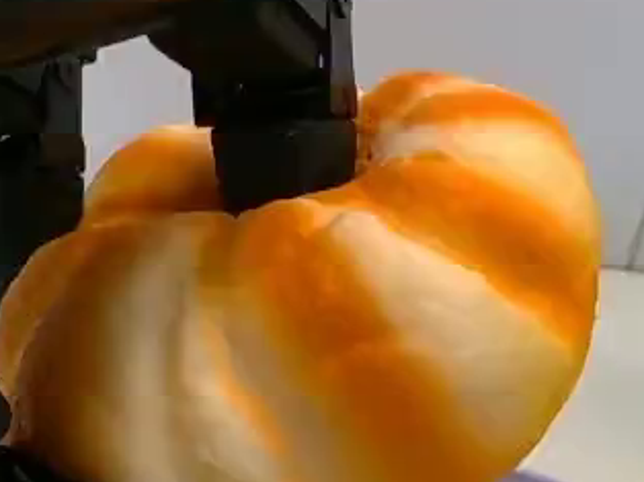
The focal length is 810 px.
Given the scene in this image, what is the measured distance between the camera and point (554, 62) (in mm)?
470

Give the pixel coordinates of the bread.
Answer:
(325, 343)

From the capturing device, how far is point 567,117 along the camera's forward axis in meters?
0.49

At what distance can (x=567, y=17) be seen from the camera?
0.46m

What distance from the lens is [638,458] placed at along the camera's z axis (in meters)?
0.36

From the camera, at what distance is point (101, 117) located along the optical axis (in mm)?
489

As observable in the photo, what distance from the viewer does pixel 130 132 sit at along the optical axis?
493 mm

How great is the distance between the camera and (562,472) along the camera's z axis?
0.34 m
